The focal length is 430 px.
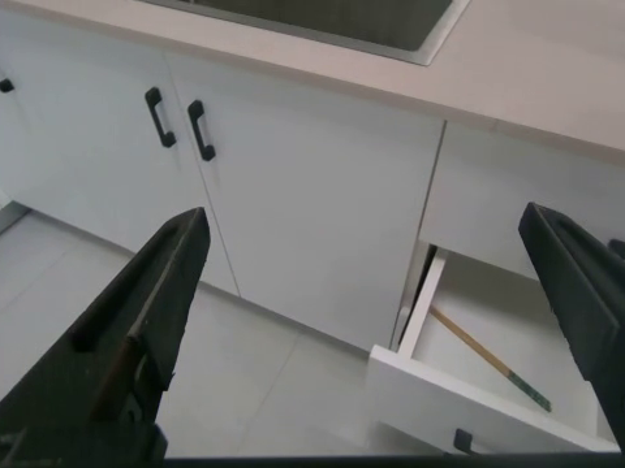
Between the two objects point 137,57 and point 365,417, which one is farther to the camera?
point 365,417

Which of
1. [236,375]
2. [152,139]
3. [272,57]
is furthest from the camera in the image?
[236,375]

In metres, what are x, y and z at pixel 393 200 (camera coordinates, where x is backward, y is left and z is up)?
(-0.538, -0.104, 0.043)

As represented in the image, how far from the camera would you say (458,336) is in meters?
0.68

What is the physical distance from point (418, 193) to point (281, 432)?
63.7 cm

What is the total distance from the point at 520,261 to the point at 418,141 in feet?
0.68

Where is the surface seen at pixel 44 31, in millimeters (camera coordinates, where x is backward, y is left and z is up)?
(-625, 381, 290)

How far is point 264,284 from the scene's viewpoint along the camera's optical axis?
862 millimetres

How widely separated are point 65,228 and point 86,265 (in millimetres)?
157

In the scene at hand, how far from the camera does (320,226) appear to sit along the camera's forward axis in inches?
25.45

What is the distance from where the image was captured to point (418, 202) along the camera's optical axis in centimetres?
51.9

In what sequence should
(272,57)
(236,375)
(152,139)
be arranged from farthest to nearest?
(236,375) → (152,139) → (272,57)

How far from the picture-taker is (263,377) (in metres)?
0.96

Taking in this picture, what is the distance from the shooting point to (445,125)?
42.3 cm

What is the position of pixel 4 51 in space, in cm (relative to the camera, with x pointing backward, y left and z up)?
(-70.7, 49.5, 29.5)

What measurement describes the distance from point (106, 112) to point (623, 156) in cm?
70.3

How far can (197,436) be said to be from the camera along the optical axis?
2.949 feet

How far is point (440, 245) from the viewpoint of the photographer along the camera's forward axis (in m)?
0.56

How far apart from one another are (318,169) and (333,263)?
0.634ft

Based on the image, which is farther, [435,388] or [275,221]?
[275,221]

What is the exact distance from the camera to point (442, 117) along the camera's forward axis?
41.3cm

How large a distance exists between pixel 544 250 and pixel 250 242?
682 millimetres

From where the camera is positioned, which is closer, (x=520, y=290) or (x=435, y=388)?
(x=435, y=388)
